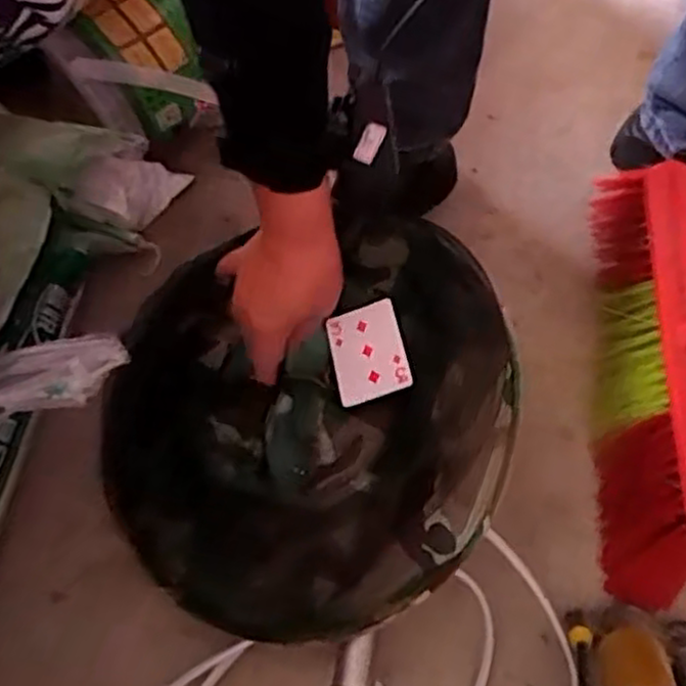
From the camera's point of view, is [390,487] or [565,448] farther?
[565,448]

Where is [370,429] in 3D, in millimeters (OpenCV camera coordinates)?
(22, 66, 571)

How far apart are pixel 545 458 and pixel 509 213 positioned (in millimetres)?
273

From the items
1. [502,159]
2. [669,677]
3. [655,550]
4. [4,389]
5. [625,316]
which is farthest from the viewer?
[502,159]

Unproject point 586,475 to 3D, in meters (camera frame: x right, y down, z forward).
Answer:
(0.222, 0.121, 0.668)

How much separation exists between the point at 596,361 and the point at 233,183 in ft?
1.402

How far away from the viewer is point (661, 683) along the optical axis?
1.715ft

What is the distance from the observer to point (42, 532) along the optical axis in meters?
0.668

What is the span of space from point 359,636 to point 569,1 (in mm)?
778

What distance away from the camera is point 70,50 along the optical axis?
734 mm

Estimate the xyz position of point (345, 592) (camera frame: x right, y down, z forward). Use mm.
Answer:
(3, 182, 552)

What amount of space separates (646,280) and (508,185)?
0.218 meters

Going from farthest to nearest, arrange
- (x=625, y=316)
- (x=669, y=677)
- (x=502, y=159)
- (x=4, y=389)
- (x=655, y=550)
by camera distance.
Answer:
(x=502, y=159) > (x=625, y=316) > (x=655, y=550) > (x=669, y=677) > (x=4, y=389)

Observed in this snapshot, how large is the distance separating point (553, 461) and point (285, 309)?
30.6cm

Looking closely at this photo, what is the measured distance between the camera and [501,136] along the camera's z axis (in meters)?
0.840

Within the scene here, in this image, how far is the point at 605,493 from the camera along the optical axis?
2.162 ft

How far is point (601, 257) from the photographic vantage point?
0.717m

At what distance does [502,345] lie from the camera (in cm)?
55.7

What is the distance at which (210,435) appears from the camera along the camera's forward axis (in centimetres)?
65.4

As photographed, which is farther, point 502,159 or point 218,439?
point 502,159

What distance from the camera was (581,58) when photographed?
0.887 meters

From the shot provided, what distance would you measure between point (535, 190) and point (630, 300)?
0.632ft

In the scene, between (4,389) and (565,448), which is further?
(565,448)
